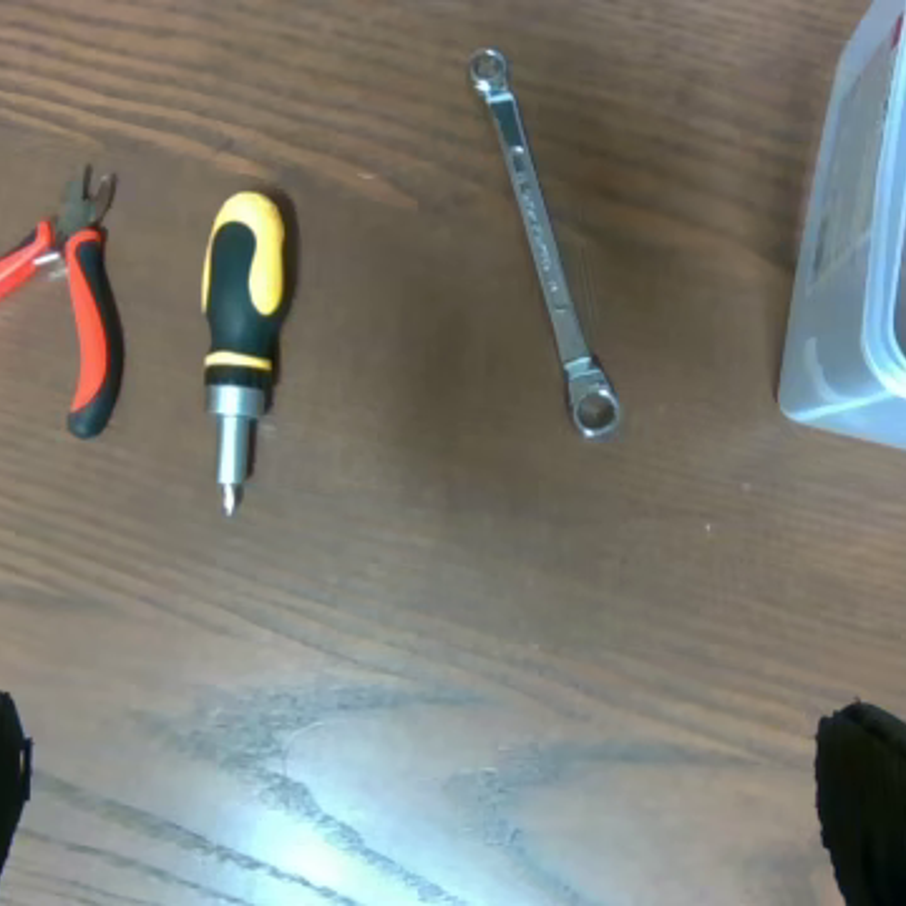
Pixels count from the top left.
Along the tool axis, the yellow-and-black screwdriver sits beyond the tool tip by 22.3 centimeters.
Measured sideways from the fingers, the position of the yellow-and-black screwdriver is 6.6 centimeters left.
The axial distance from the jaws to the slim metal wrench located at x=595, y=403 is 22.2 centimeters.
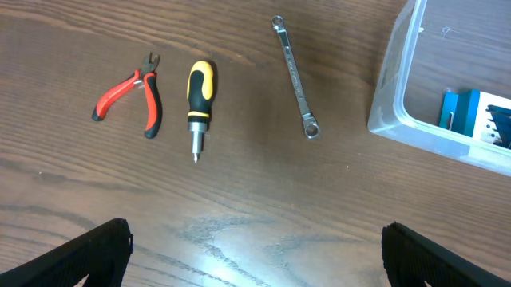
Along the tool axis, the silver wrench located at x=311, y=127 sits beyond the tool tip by 22.2 centimeters.
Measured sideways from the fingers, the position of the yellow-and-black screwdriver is 6.6 centimeters left.
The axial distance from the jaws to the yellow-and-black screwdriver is 22.4 centimeters.
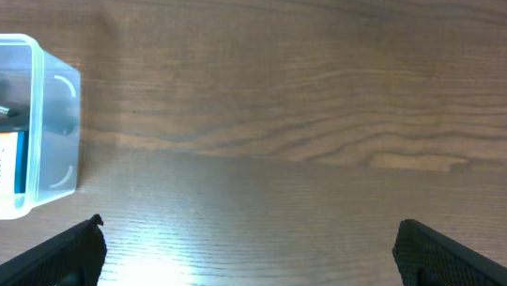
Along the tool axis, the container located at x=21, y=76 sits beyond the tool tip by 32.1 centimeters.
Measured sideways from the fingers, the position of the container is 30.2 centimeters left.
